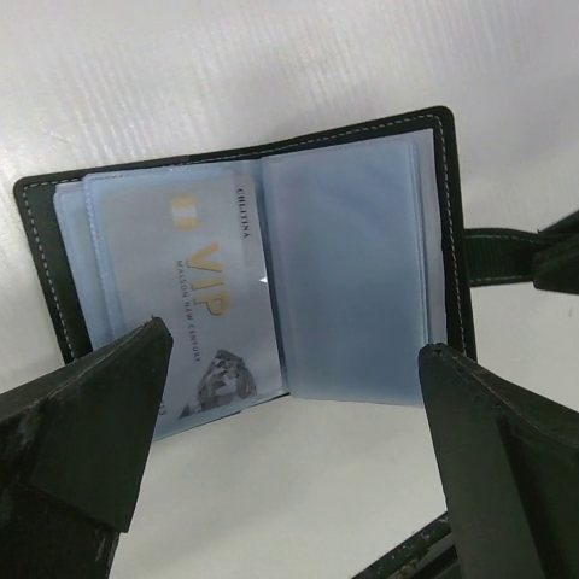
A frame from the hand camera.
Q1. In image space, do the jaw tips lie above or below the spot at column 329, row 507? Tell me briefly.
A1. In the photo, the jaw tips are above the spot at column 329, row 507.

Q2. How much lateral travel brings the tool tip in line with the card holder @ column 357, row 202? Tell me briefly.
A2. From here, 2.2 cm to the right.

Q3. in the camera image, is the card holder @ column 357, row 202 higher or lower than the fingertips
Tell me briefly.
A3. The card holder @ column 357, row 202 is higher in the camera image.

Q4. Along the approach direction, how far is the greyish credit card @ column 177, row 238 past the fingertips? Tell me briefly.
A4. Approximately 4.3 cm.

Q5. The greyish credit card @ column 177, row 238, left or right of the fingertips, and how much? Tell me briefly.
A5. For the greyish credit card @ column 177, row 238: 4.1 cm to the left.

